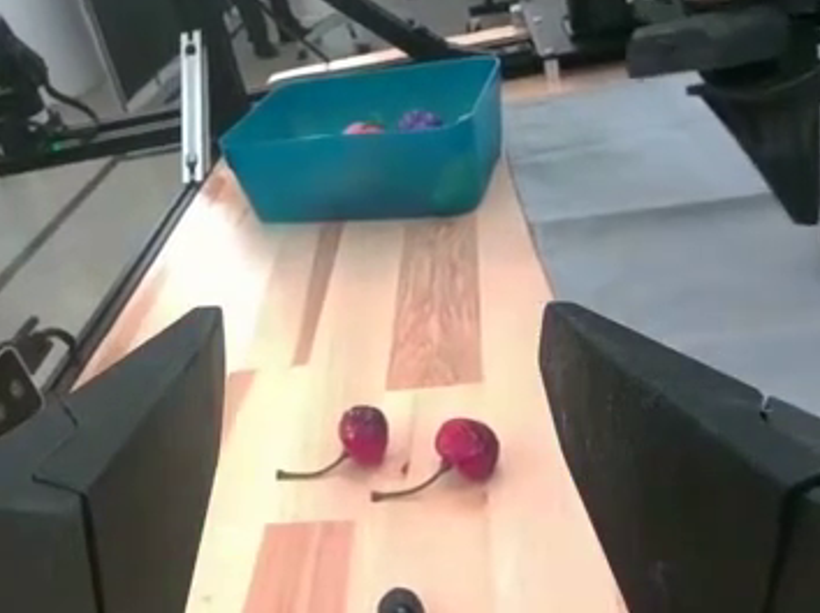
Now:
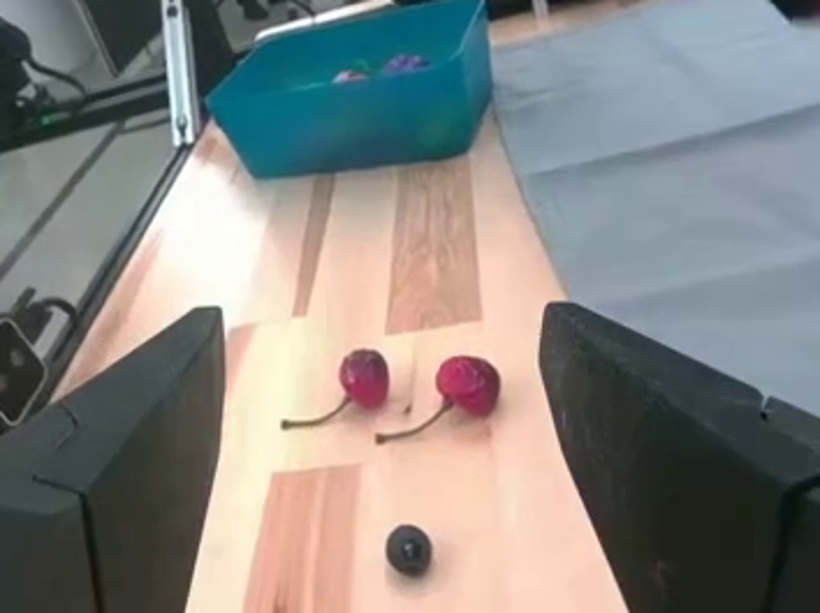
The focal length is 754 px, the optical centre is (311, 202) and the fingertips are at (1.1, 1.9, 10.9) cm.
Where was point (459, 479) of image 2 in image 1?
[454, 545]
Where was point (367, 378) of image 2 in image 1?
[366, 435]
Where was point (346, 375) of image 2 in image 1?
[345, 431]
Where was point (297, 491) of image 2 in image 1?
[290, 544]
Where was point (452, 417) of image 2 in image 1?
[450, 480]
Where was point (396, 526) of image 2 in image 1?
[389, 588]
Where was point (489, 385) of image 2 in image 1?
[488, 450]
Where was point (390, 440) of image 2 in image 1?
[386, 499]
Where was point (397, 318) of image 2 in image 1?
[397, 373]
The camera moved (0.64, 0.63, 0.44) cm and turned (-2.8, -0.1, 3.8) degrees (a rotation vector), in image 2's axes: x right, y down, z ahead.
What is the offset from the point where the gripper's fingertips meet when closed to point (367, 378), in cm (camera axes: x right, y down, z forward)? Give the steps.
Same point in image 1: (366, 435)
Lens distortion: small, but the shift is too small to rely on once the turn is undone
Depth by eye: about 31.4 cm
Right of the camera = (x - centre x) * depth / focal length = (367 - 311) * 31.4 / 754 = 2.3 cm
Down from the camera = (y - centre y) * depth / focal length = (378 - 202) * 31.4 / 754 = 7.3 cm
Offset = (right, down, depth) - fingertips = (2.3, 7.3, 31.4) - (1.1, 1.9, 10.9) = (1.2, 5.4, 20.5) cm
Would closing now pinch that exact spot? no
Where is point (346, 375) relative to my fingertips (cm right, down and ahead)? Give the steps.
Same point in image 1: (345, 431)
Lens distortion: small, but the shift is too small to rely on once the turn is undone
Depth by eye: about 31.8 cm
Right of the camera = (x - centre x) * depth / focal length = (346 - 311) * 31.8 / 754 = 1.5 cm
Down from the camera = (y - centre y) * depth / focal length = (375 - 202) * 31.8 / 754 = 7.3 cm
Offset = (right, down, depth) - fingertips = (1.5, 7.3, 31.8) - (1.1, 1.9, 10.9) = (0.4, 5.4, 20.9) cm
Would closing now pinch that exact spot? no
